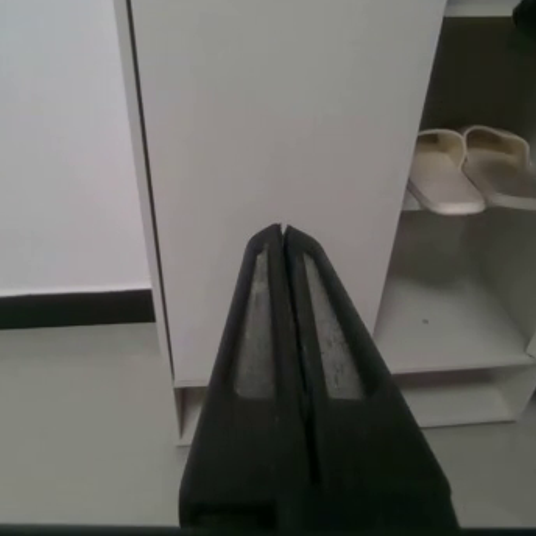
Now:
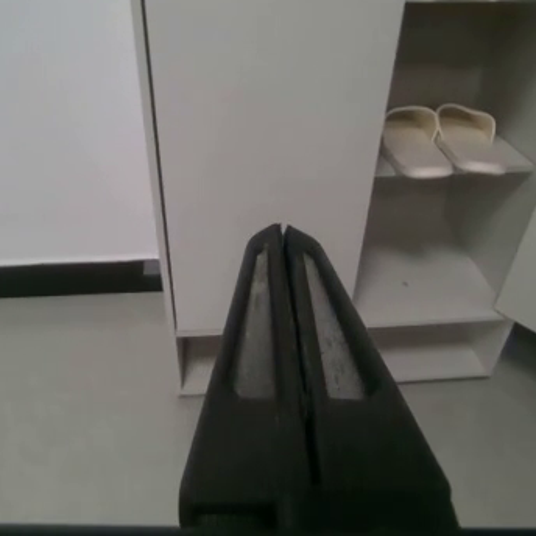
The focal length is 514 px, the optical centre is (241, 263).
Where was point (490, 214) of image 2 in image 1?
[519, 246]
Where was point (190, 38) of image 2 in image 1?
[186, 62]
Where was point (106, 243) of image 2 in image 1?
[97, 273]
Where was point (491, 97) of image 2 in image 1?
[523, 117]
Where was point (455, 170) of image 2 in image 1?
[488, 205]
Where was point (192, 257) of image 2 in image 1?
[189, 306]
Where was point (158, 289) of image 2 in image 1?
[151, 318]
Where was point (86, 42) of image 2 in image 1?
[72, 58]
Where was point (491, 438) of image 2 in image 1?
[522, 495]
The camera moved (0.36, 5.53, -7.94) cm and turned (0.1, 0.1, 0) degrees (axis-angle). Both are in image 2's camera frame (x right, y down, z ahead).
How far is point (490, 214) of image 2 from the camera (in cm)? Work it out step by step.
In image 1: (519, 246)
Lens distortion: small
With the camera's turn undone = (519, 246) rotated by (-0.1, -0.1, 0) degrees = (518, 247)
Shift in y = 247 - 214 = 33 px
Pixels from centre = 247 - 263 = -16 px
Depth = (focal length · move down - pixels from centre · move ahead) / shift = (514 · 5.53 - (-16) · (-7.94)) / 33 = (2842.42 - 127.04) / 33 = 2715.38 / 33 = 82.3 cm
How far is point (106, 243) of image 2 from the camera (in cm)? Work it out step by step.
In image 1: (97, 273)
Lens distortion: small
With the camera's turn undone = (97, 273) rotated by (-0.1, -0.1, 0) degrees = (96, 274)
Shift in y = 274 - 243 = 31 px
Pixels from centre = 274 - 263 = 11 px
Depth = (focal length · move down - pixels from centre · move ahead) / shift = (514 · 5.53 - 11 · (-7.94)) / 31 = (2842.42 - (-87.34)) / 31 = 2929.76 / 31 = 94.5 cm
